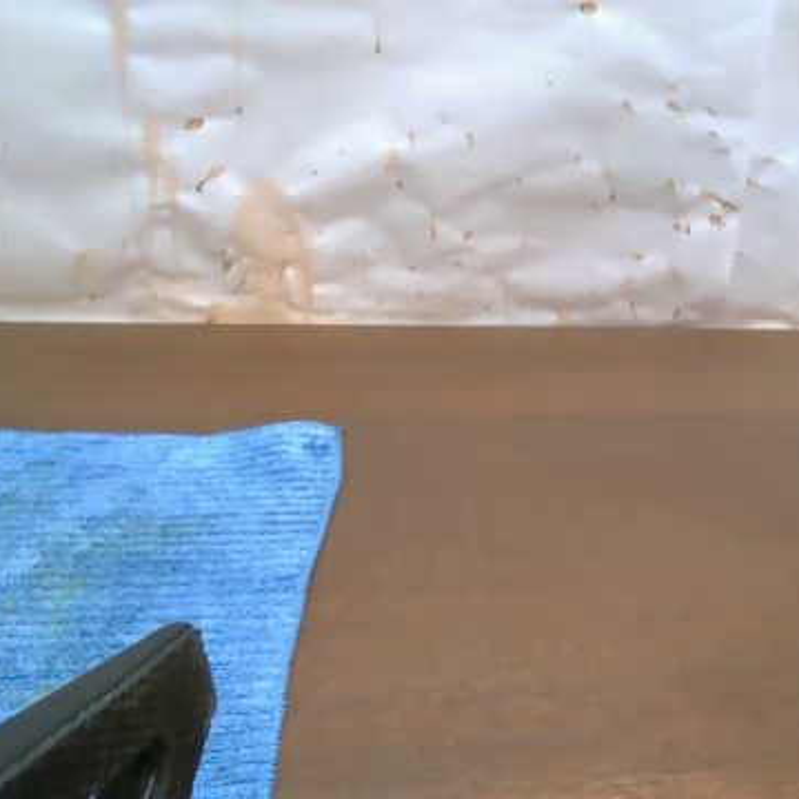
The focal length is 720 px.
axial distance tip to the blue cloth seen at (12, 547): 8 in.
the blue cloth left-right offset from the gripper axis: Left 10 in.
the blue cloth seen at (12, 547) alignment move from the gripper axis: Left 10 in, down 6 in.
